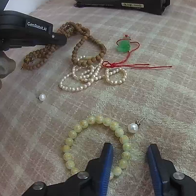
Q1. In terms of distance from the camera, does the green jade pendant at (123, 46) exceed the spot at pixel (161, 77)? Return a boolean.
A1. true

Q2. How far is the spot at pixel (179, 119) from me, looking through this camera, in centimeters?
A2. 11.9 centimeters

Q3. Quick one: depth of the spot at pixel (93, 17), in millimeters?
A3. 267 millimeters

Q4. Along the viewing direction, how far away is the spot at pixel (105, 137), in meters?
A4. 0.128 meters

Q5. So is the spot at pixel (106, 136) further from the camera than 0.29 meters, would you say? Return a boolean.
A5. false

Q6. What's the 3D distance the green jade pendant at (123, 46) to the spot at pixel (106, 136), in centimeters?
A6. 12.1 centimeters

